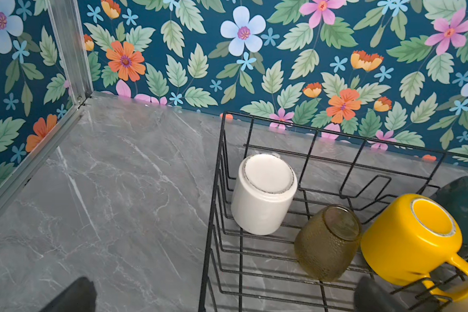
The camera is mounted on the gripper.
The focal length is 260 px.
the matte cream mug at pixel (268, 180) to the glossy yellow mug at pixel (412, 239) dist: 18.2 cm
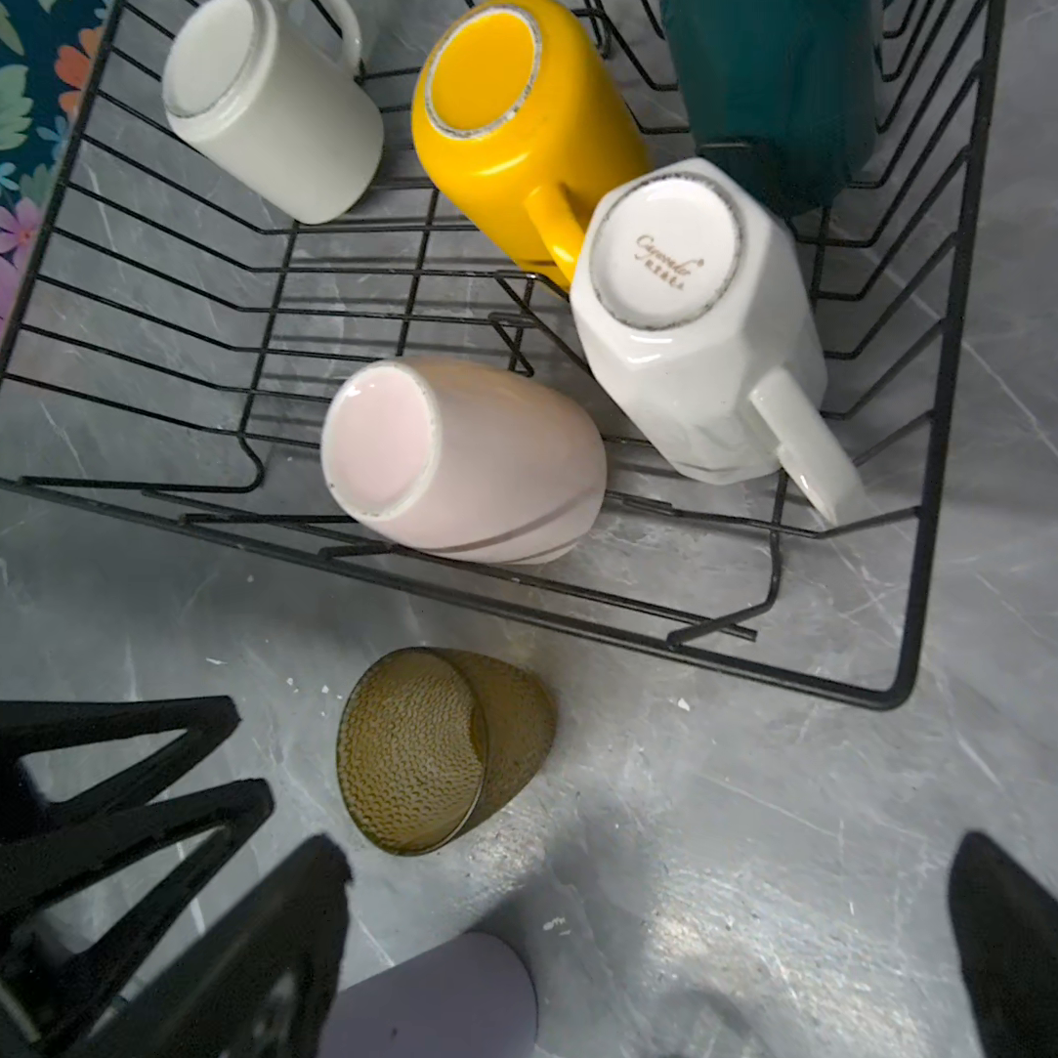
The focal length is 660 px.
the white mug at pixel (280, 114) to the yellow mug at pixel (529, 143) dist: 19.3 cm
